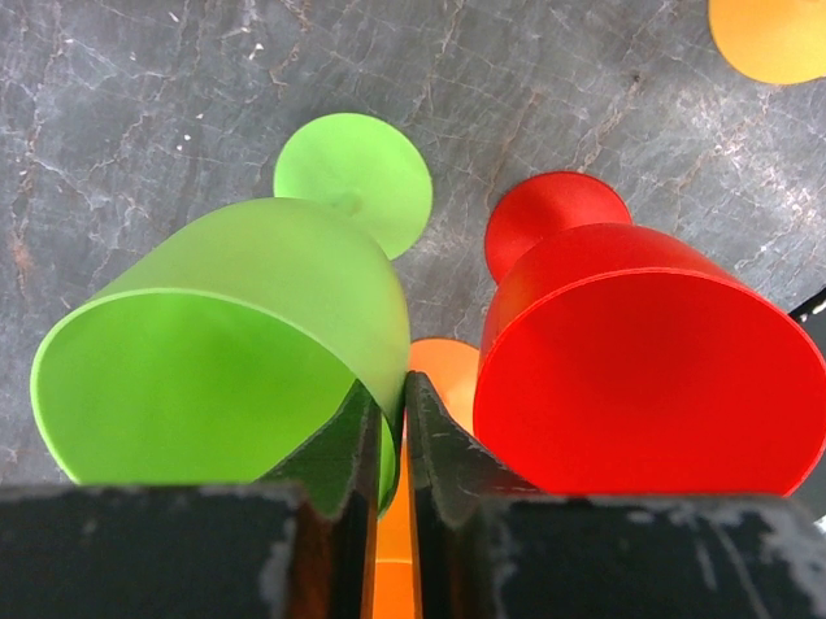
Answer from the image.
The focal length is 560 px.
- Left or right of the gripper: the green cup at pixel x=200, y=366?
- Left.
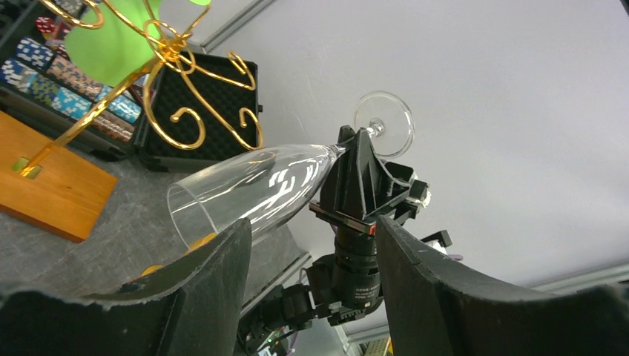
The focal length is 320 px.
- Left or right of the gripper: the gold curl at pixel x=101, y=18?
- Left.
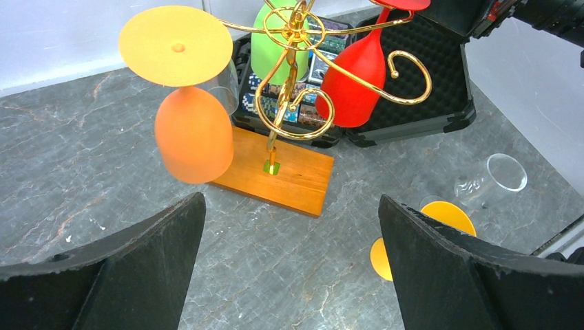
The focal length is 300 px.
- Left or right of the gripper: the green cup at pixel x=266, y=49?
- Left.
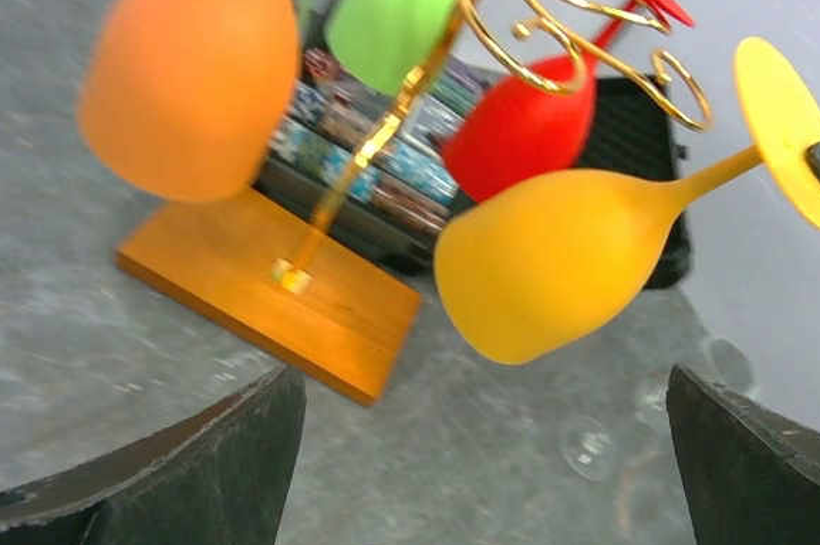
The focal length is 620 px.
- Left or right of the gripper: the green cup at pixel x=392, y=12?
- Left.
